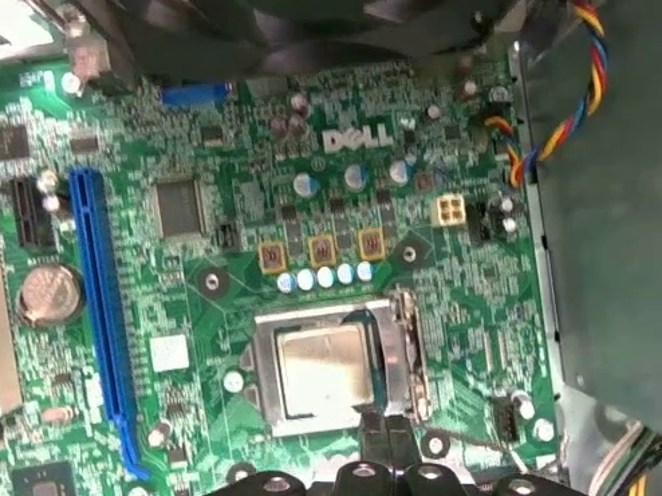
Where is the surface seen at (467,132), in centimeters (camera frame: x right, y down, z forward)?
(5.3, -4.5, 20.7)

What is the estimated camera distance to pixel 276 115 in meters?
0.205

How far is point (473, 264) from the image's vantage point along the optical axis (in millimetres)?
206

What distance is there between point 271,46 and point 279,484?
11.3 cm

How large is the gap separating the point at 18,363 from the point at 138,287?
0.173 ft

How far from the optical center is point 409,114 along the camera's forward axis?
20.7cm

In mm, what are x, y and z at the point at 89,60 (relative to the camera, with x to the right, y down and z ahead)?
(-79, -61, 180)

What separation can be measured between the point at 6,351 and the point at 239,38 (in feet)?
0.466

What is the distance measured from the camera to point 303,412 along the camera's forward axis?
0.197 metres

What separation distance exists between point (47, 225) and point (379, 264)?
12.3 cm

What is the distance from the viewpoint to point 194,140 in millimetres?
205

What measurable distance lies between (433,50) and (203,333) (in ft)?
0.422

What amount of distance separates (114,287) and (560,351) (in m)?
0.178

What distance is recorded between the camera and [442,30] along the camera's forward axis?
0.143 meters

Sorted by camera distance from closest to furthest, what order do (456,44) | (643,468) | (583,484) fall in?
(456,44) → (643,468) → (583,484)

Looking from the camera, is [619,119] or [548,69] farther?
[548,69]

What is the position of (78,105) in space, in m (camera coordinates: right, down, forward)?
(-0.094, -0.053, 0.204)

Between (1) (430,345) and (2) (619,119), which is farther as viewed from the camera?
(1) (430,345)

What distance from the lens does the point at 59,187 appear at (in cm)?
19.5

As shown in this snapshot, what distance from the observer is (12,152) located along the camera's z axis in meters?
0.203

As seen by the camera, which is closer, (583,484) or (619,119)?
(619,119)

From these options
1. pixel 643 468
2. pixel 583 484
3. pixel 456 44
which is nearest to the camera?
pixel 456 44

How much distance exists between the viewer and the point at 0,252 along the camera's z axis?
201 mm
